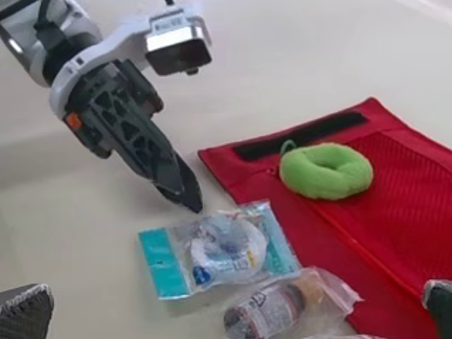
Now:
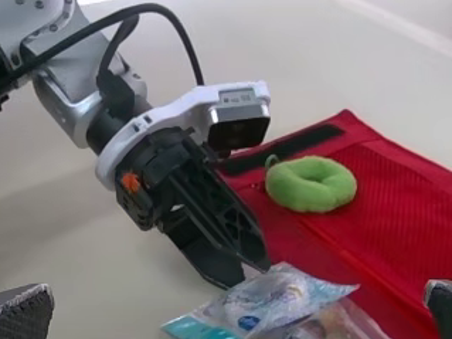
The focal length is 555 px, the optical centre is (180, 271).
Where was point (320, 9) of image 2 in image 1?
out of view
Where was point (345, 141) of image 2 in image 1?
[367, 129]
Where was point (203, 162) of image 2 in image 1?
moved
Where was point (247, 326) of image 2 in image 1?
moved
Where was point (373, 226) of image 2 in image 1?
[385, 215]
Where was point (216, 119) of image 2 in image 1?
moved
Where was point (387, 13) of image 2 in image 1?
[428, 1]
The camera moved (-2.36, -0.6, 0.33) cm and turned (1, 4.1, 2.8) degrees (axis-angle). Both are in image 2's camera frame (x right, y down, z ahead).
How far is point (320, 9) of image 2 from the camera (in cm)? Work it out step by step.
In image 1: out of view, so can't triangulate
Depth ≈ 71.7 cm
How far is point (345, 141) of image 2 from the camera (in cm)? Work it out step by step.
In image 1: (367, 129)
Lens distortion: small
Without the rotation = (367, 129) rotated by (-1, -4.1, -2.8) degrees = (316, 134)
Parallax in x = 316 − 345 = -29 px
Pixels from centre = 316 − 180 = 136 px
Depth = (focal length × move right − pixels from centre × move ahead) / parallax = (555 × (-2.36) − 136 × 0.33) / (-29) = (-1309.8 − 44.88) / (-29) = -1354.68 / (-29) = 46.7 cm
